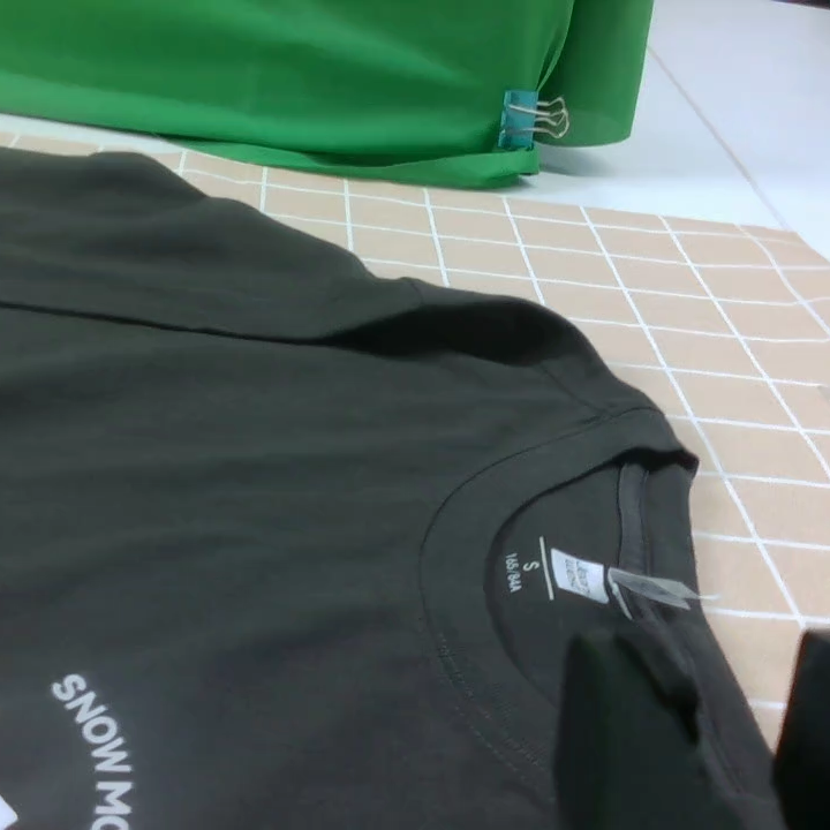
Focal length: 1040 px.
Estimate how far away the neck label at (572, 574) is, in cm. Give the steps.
True size ≈ 1.9 cm
Edge pixels: (551, 567), (605, 585)
Apparent size = sqrt((605 - 551)^2 + (585 - 567)^2) = 57 px
Depth = focal length * true size / apparent size = 1040 * 1.9 / 57 = 34.7 cm
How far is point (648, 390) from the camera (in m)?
0.464
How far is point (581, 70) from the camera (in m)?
0.629
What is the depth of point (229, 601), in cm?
32.8
